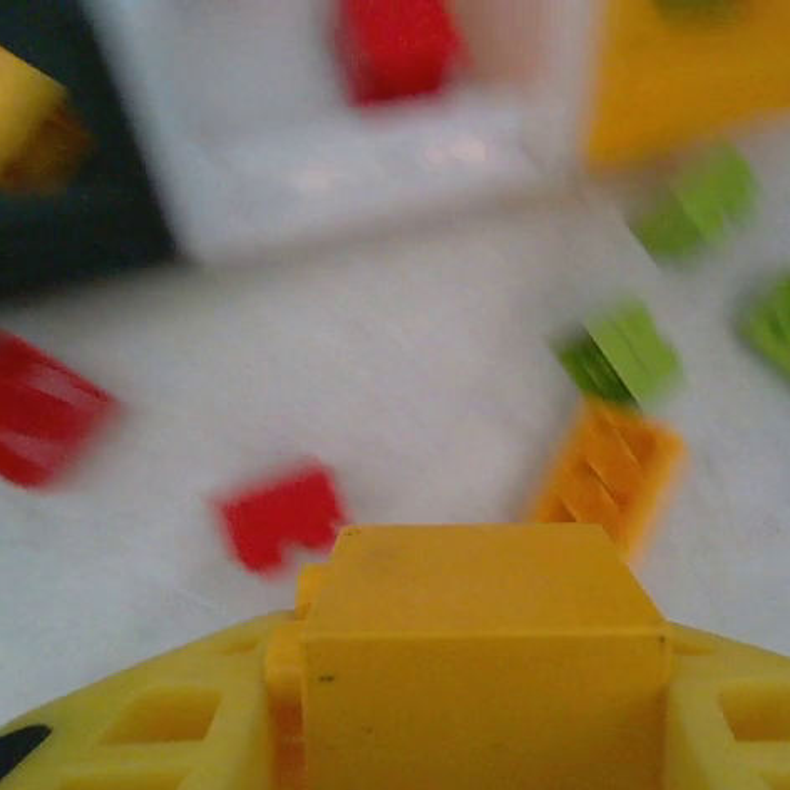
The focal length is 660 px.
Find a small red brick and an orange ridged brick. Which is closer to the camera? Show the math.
Small red brick: pixel (280, 516), depth ≈ 17.5 cm
Orange ridged brick: pixel (608, 477), depth ≈ 20.5 cm
Comparison: 17.5 < 20.5
Answer: small red brick
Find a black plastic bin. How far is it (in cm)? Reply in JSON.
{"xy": [17, 235], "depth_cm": 15.8}
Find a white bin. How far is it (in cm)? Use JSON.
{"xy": [352, 159], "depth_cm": 18.1}
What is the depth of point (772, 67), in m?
0.222
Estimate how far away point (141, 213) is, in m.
0.164
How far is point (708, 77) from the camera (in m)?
0.214
